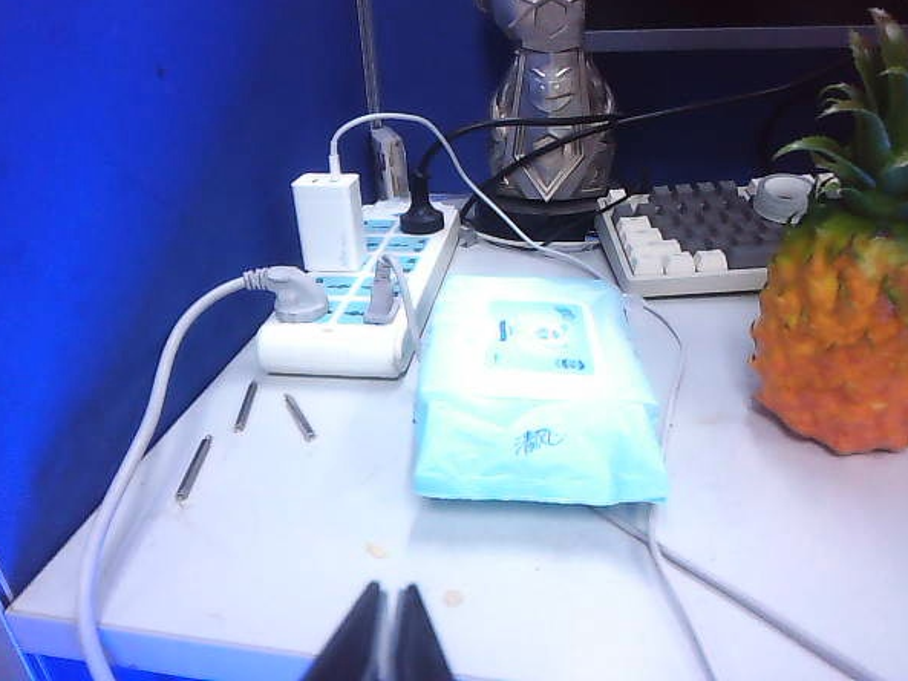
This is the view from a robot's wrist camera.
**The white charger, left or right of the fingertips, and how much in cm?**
left 9.3cm

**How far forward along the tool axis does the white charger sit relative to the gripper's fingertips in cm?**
about 41.9cm

